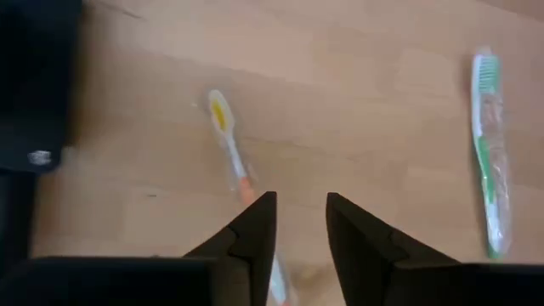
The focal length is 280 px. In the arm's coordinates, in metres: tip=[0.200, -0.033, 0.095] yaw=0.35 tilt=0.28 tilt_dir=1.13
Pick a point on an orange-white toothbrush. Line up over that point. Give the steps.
Orange-white toothbrush: pixel (229, 144)
Going straight down, the gripper lands at: (261, 160)
Gap right in the picture ≈ -0.023 m
Gap up in the picture ≈ 0.013 m
Picture right, in the arm's axes = (cos(yaw), sin(yaw)) = (cos(0.35), sin(0.35)) = (0.939, 0.343)
Picture up, in the arm's axes = (-sin(yaw), cos(yaw)) = (-0.343, 0.939)
Move = gap right * picture right + gap up * picture up = -0.023 * (0.939, 0.343) + 0.013 * (-0.343, 0.939) = (-0.026, 0.004) m
Target = tip + move = (0.200, -0.033) + (-0.026, 0.004) = (0.174, -0.029) m
Length of the move = sqrt((-0.026)^2 + 0.004^2) = 0.026 m
Already lined up (within 0.02 m)? 0.026 >= 0.02, so no
